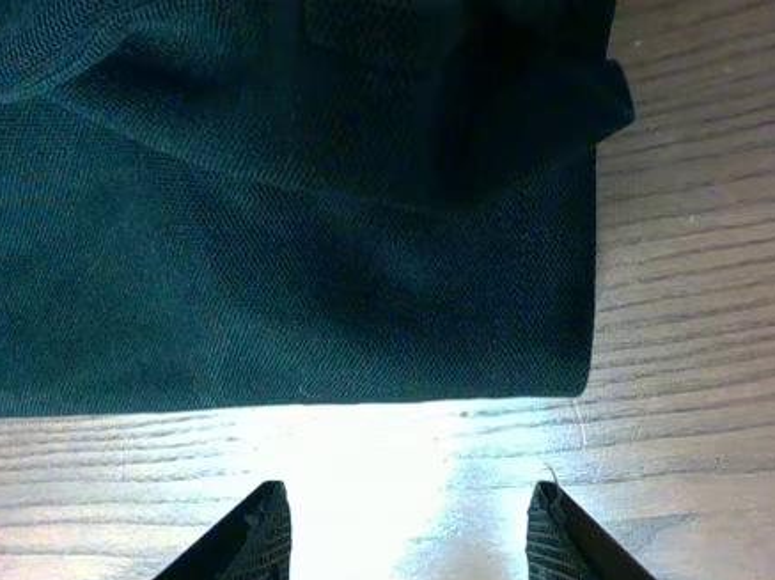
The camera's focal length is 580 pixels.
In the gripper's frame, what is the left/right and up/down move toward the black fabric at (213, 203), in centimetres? The alignment correction needed for the black fabric at (213, 203) in gripper coordinates is 4.1 centimetres left and 4.3 centimetres up.
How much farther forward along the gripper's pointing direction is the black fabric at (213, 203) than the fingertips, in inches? Something like 1.8 inches.
